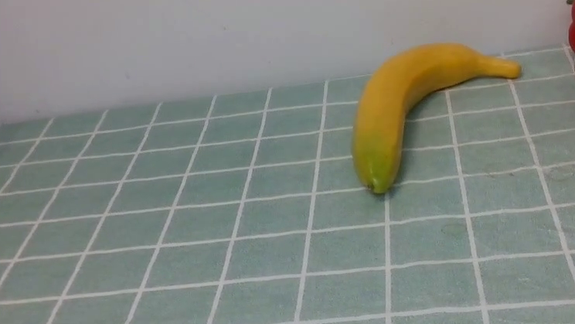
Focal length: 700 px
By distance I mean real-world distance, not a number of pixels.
- what is distance between the spot at column 503, row 177 and the spot at column 183, row 190
- approx. 21.4 cm
- For the spot at column 183, row 190 and the spot at column 566, row 167, whose distance to the camera is larger?
- the spot at column 183, row 190
- dist the spot at column 7, row 8 to the spot at column 571, row 42?
- approx. 44.0 cm
- Which is at less depth: the spot at column 7, row 8 or the spot at column 503, row 177?
- the spot at column 503, row 177
- Compute the depth of the spot at column 571, row 42 in camera coordinates.
- approx. 52.6 cm
